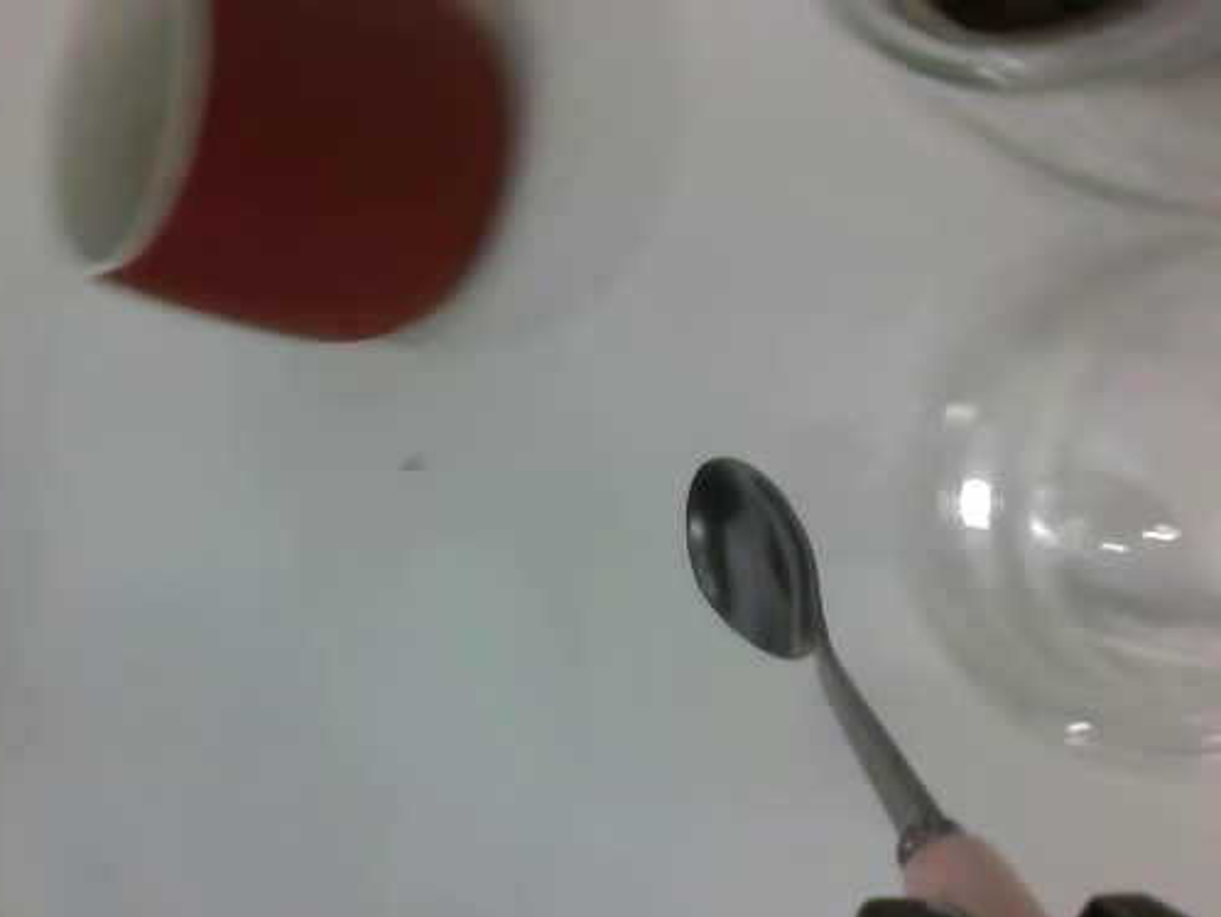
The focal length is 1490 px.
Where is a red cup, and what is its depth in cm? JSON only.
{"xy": [280, 165], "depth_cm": 33.3}
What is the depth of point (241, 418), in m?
0.470
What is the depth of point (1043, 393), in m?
0.252
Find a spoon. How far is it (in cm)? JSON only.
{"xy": [749, 550], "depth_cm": 19.8}
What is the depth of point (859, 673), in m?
0.280
